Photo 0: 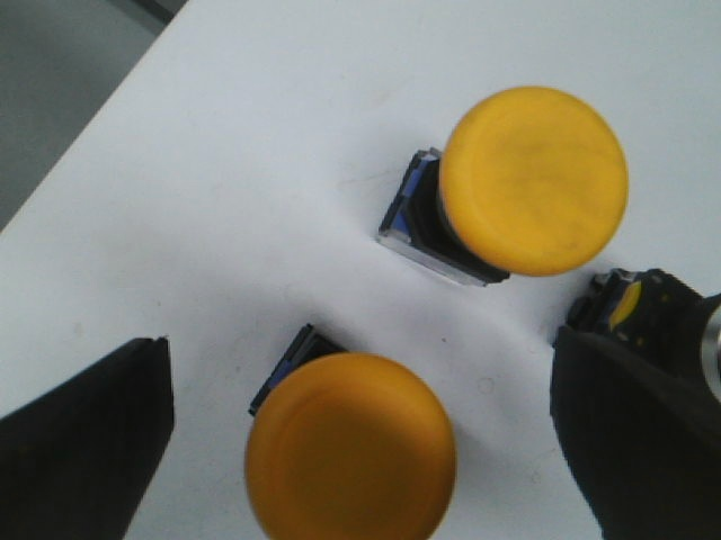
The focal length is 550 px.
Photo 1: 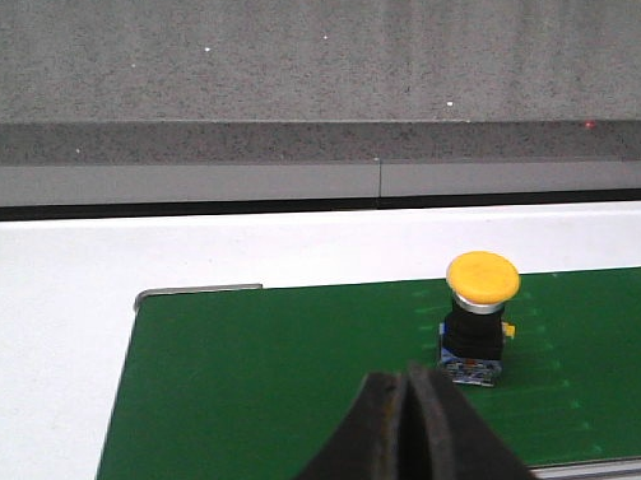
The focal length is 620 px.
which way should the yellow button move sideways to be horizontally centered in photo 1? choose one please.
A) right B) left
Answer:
B)
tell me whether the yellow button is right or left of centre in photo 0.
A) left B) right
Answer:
B)
